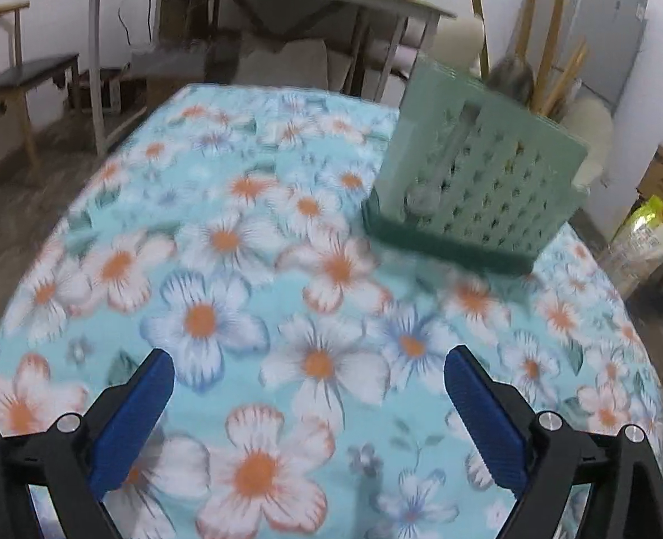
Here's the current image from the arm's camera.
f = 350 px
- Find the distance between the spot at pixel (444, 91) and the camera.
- 0.182 m.
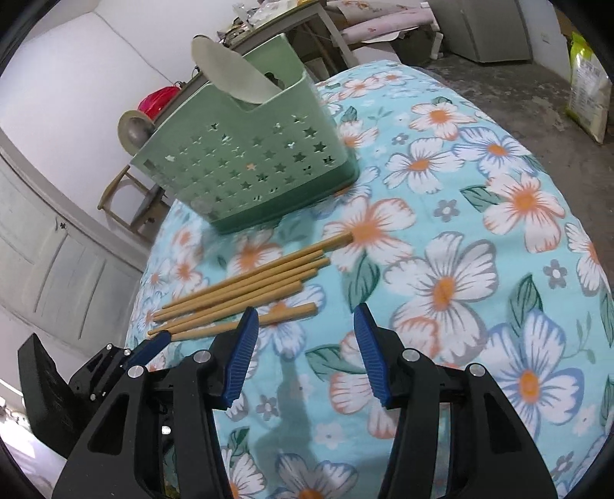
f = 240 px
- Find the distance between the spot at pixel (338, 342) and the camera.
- 0.132 m.
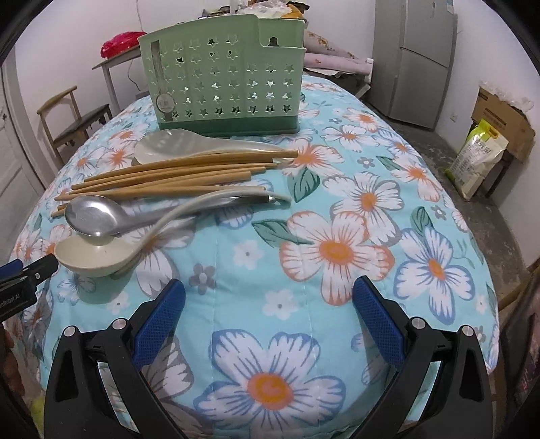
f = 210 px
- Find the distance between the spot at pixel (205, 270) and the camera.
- 0.112 m.
